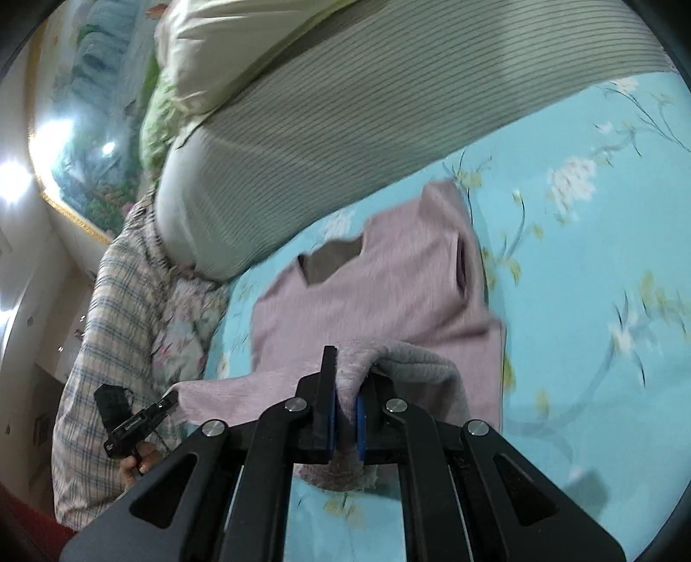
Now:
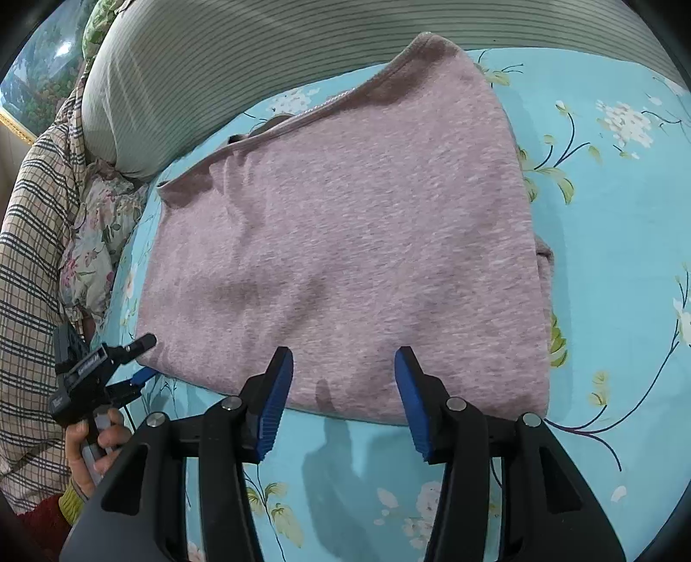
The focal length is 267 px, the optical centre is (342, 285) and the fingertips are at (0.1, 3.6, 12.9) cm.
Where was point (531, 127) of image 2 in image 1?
[493, 226]
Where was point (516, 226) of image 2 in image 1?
[476, 315]
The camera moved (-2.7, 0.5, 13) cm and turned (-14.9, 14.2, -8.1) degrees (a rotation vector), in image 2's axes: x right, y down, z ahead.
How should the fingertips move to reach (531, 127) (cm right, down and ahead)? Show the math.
Match in image 1: (493, 226)
Lens distortion: too large to triangulate
Estimated depth ≈ 13.2 cm
Right of the camera ≈ 13.9 cm
Down from the camera ≈ -11.6 cm
Offset = (right, down, depth) - fingertips = (13.9, -11.6, 13.2) - (0.1, 3.6, 12.9) = (13.8, -15.2, 0.3) cm
Is that point where the fingertips would close? no
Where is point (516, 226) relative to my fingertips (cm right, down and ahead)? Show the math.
Match in image 1: (476, 315)
Lens distortion: too large to triangulate
Estimated depth ≈ 11.0 cm
Right of the camera ≈ 8.7 cm
Down from the camera ≈ -2.9 cm
Offset = (right, down, depth) - fingertips = (8.7, -2.9, 11.0) - (0.1, 3.6, 12.9) = (8.6, -6.5, -1.9) cm
Is that point where the fingertips would close? no
